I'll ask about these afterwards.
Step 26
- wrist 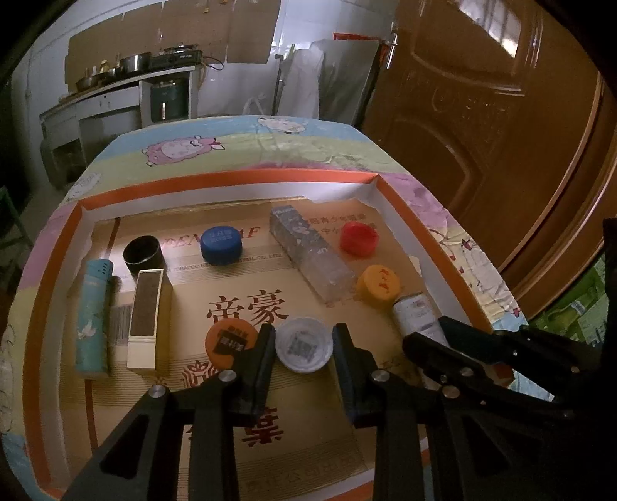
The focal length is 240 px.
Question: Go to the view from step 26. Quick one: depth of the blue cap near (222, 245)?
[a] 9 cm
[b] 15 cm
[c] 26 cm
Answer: [b] 15 cm

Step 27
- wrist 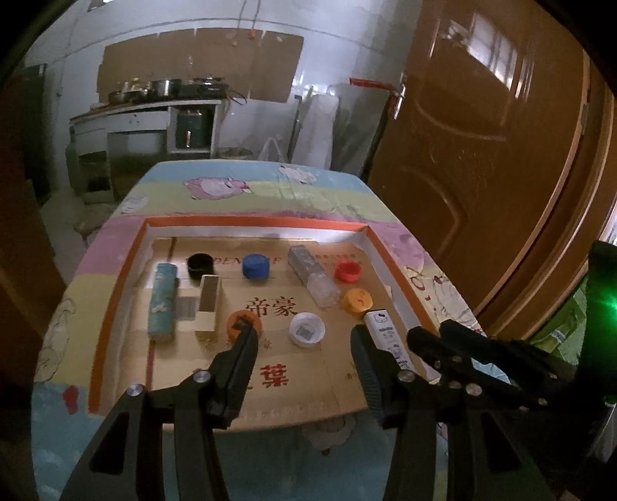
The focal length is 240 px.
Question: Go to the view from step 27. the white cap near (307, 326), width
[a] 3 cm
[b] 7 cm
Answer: [a] 3 cm

